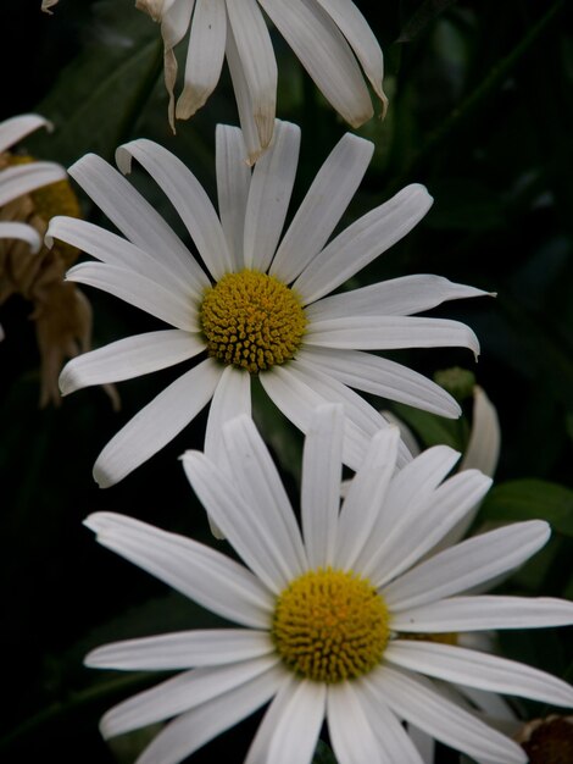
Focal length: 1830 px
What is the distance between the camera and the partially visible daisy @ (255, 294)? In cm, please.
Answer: 33 cm
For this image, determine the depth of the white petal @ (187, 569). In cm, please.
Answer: 29 cm
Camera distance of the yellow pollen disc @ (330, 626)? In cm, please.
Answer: 30 cm
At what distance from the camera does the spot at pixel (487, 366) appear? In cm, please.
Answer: 49 cm
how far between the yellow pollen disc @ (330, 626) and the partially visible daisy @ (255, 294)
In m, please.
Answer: 0.07 m
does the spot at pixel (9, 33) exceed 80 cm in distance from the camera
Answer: no
